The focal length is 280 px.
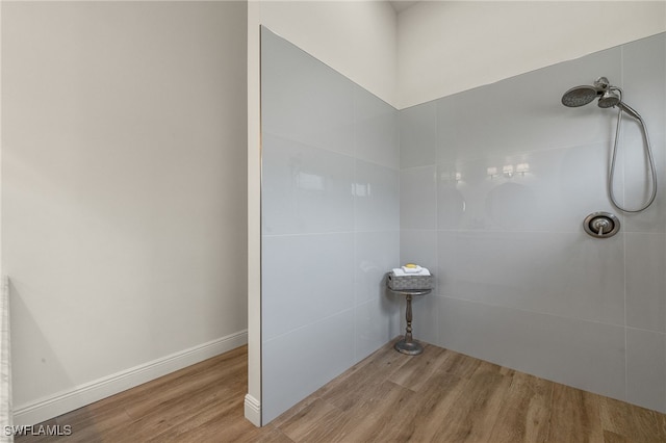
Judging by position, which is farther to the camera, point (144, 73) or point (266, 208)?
point (144, 73)

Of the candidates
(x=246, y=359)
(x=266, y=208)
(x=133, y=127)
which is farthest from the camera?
(x=246, y=359)

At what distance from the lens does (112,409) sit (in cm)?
147

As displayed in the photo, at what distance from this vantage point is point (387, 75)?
2270 mm

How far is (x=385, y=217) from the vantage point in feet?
7.20

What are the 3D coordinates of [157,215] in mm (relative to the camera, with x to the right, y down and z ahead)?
(-1134, -37, 1806)

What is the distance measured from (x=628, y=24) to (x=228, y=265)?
2.88 meters

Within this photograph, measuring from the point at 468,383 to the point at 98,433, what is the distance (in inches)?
77.5

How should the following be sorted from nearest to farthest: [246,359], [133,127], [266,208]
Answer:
[266,208] → [133,127] → [246,359]

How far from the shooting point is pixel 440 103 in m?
2.13

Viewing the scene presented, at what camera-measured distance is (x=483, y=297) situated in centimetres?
195

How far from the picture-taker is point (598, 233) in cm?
154

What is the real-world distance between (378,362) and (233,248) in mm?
1383

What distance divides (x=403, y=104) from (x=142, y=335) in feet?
8.32

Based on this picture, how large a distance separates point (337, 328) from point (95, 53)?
2.10 metres

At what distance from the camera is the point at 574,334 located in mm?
1639

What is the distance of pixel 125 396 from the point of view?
5.20ft

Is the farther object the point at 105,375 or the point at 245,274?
the point at 245,274

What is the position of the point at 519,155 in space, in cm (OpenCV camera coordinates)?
(121, -43, 180)

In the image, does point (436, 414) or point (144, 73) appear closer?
point (436, 414)

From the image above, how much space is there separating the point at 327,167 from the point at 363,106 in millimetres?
633

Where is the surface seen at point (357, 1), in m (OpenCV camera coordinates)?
(0.17, -1.55, 1.97)

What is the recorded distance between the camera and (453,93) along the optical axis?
208 centimetres
